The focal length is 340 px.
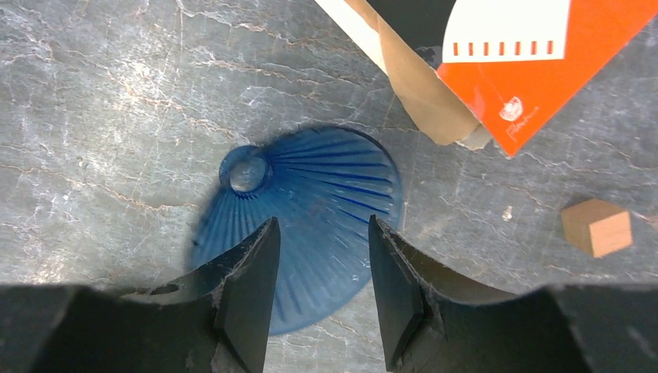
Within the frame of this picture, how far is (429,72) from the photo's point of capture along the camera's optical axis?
169 mm

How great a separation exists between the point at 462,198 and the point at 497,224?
33 millimetres

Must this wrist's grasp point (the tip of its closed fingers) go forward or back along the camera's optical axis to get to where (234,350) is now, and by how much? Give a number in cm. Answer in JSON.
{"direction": "back", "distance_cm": 7.3}

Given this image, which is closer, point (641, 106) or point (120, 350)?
point (120, 350)

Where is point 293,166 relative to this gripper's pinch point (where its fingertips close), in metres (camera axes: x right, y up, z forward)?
(-0.019, 0.029, 0.053)

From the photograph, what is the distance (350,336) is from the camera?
0.788 feet

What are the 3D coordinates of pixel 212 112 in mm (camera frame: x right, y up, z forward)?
(-65, 43, 190)

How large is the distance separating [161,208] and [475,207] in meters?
0.20

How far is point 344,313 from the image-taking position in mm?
235

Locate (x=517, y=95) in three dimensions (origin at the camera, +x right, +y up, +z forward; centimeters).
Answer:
(8.1, 3.9, 14.2)

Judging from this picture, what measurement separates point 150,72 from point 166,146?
0.134 ft

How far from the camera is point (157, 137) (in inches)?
7.55

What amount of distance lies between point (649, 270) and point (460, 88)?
0.23 meters

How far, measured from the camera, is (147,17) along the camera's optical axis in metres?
0.17

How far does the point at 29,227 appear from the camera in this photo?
200 millimetres

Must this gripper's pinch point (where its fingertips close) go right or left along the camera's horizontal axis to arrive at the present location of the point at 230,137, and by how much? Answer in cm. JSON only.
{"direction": "left", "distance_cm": 5.5}

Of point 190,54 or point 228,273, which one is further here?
point 190,54

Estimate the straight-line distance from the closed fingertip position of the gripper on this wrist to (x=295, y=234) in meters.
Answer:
0.07

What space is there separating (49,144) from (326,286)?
0.609 ft

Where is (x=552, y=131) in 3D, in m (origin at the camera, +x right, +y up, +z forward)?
(0.142, 0.035, 0.210)

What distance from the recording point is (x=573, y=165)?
0.714ft

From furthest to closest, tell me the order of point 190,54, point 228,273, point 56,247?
point 56,247 > point 190,54 > point 228,273

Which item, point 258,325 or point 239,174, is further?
point 239,174

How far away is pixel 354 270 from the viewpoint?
22.5 centimetres

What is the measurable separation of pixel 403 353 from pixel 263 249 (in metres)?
0.05

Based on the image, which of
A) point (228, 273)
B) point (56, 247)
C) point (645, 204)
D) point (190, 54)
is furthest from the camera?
point (645, 204)

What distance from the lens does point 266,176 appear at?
0.664 ft
